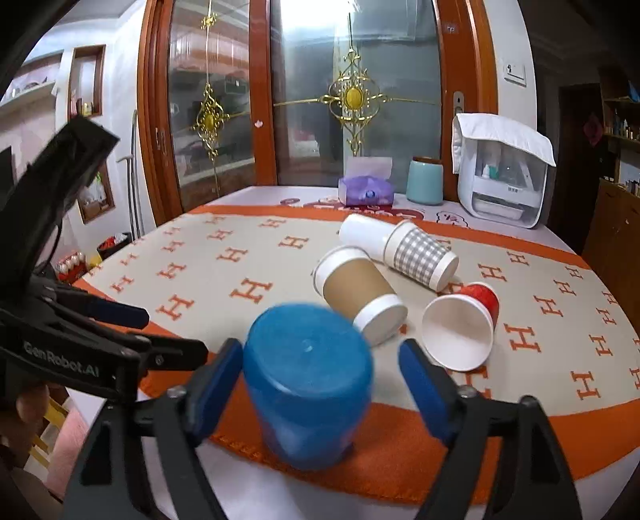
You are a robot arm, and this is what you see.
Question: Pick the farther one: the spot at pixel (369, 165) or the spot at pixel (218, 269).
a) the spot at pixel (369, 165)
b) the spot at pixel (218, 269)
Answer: a)

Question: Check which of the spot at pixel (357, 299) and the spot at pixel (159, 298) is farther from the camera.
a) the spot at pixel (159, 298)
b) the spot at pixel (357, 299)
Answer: a)

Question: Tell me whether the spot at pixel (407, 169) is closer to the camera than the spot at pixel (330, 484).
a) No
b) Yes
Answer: a)

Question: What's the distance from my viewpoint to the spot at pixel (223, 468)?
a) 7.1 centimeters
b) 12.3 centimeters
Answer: b)

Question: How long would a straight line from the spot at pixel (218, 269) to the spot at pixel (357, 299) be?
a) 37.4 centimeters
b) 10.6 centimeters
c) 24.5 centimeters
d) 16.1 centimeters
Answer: c)

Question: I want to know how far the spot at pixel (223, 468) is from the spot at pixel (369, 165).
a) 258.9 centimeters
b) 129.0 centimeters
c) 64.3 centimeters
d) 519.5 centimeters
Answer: c)

